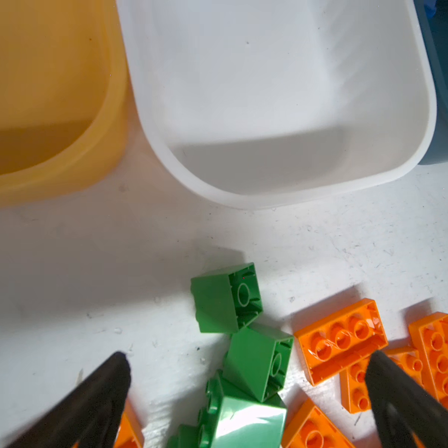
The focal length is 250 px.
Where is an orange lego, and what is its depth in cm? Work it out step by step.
Pixel: (343, 338)
Opposite edges: (302, 360), (381, 321)
Apparent size = sqrt((381 - 302)**2 + (360 - 321)**2) = 88 px
Actual size ~ 6.5 cm
Depth = focal length * actual size / apparent size = 250 * 6.5 / 88 = 18.5 cm
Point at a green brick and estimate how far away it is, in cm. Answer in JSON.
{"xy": [226, 291], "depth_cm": 14.1}
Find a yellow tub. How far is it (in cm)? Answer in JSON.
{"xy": [12, 98], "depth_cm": 14.9}
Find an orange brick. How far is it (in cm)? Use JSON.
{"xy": [311, 431], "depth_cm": 16.3}
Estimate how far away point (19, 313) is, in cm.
14.2
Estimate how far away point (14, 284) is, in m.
0.143
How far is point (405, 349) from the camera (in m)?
0.194
